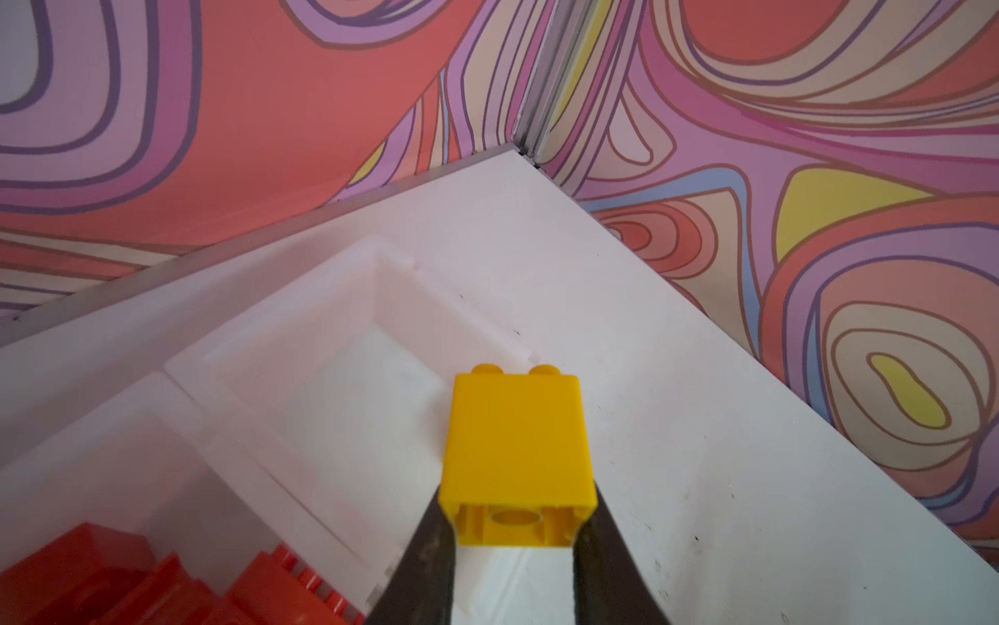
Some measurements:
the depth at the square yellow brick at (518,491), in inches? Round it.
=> 3
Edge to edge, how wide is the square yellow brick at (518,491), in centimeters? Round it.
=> 3
